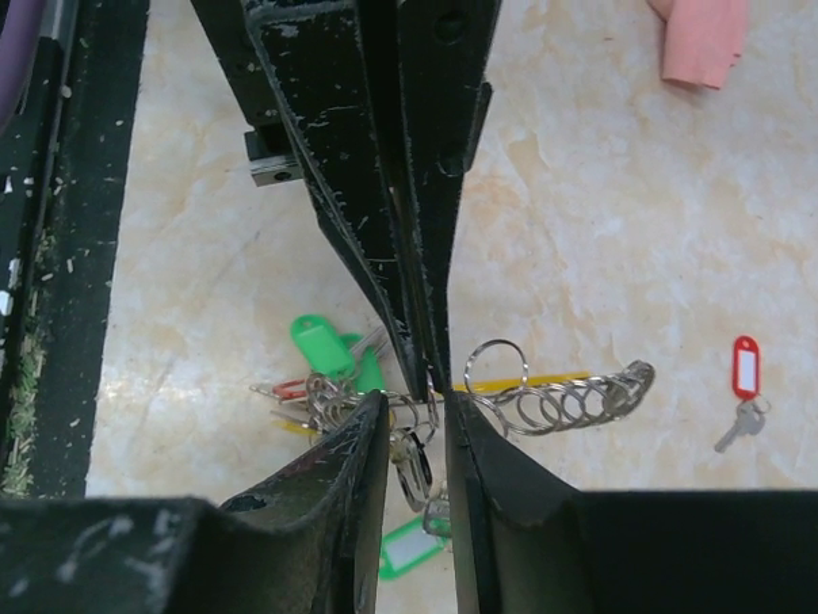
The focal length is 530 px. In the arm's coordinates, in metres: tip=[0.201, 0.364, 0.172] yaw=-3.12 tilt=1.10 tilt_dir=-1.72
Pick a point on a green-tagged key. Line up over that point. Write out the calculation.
Green-tagged key: pixel (317, 339)
Where the gripper would land: (329, 419)
Error right in the picture ≈ -0.011 m
Error up in the picture ≈ 0.042 m
Picture right, in the arm's axes = (cos(yaw), sin(yaw)) = (cos(-3.12), sin(-3.12)) = (-1.000, -0.022)
Picture up, in the arm's axes = (-sin(yaw), cos(yaw)) = (0.022, -1.000)
Move = error right × picture right + error up × picture up = -0.011 × (-1.000, -0.022) + 0.042 × (0.022, -1.000) = (0.012, -0.042) m
Goal = tip + move = (0.201, 0.364) + (0.012, -0.042) = (0.213, 0.322) m
Distance to move = √(0.012² + (-0.042)²) = 0.044 m
Lined up before moving (within 0.02 m)? 0.044 ≥ 0.02, so no
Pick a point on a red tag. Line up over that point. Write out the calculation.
Red tag: pixel (748, 358)
Where the gripper would land: (329, 419)
Error right in the picture ≈ 0.306 m
Error up in the picture ≈ 0.049 m
Picture right, in the arm's axes = (cos(yaw), sin(yaw)) = (cos(-3.12), sin(-3.12)) = (-1.000, -0.022)
Picture up, in the arm's axes = (-sin(yaw), cos(yaw)) = (0.022, -1.000)
Move = error right × picture right + error up × picture up = 0.306 × (-1.000, -0.022) + 0.049 × (0.022, -1.000) = (-0.305, -0.056) m
Goal = tip + move = (0.201, 0.364) + (-0.305, -0.056) = (-0.104, 0.308) m
Distance to move = √((-0.305)² + (-0.056)²) = 0.310 m
Lined up before moving (within 0.02 m)? 0.310 ≥ 0.02, so no
